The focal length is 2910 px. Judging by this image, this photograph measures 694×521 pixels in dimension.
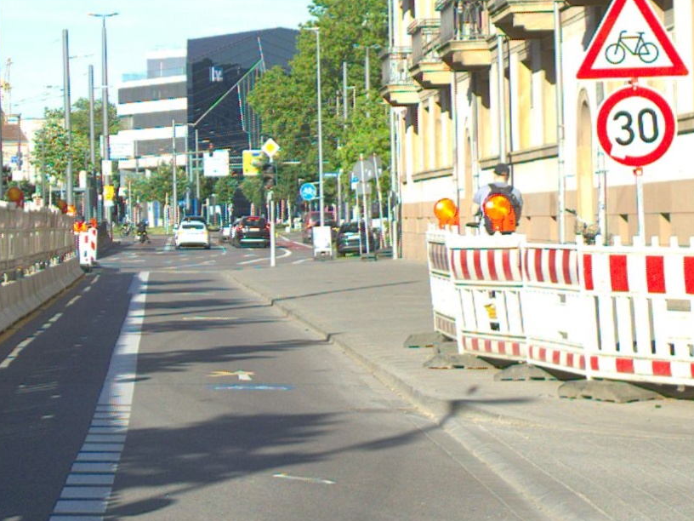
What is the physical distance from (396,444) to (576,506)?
165 inches

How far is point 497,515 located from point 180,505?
1618 millimetres

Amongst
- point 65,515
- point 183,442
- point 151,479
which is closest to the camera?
point 65,515

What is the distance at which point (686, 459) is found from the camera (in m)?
16.9

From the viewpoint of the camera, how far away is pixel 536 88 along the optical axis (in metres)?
55.2

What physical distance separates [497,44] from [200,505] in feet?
145

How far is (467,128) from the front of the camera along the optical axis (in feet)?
239

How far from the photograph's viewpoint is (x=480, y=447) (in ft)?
61.2

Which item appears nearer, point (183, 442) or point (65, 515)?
point (65, 515)

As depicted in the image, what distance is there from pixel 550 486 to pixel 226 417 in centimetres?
538

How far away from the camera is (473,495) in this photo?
15578mm

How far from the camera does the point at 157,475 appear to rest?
16457mm

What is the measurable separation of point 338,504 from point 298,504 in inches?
8.0

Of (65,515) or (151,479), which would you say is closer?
(65,515)

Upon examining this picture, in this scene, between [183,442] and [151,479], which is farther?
[183,442]

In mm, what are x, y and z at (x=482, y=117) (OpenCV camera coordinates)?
(3078, -3201, 66250)

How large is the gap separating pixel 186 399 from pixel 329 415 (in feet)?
5.93

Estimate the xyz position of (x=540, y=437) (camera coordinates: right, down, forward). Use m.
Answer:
(1.23, 1.12, 18.68)

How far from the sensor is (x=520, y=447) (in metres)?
18.2

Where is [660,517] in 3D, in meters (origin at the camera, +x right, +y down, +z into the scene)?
(1.51, 1.22, 14.11)

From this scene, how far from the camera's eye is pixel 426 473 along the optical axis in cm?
1664

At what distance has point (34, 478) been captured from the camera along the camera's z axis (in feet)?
52.9

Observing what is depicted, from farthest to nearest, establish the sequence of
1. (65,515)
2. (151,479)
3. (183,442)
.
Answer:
(183,442)
(151,479)
(65,515)
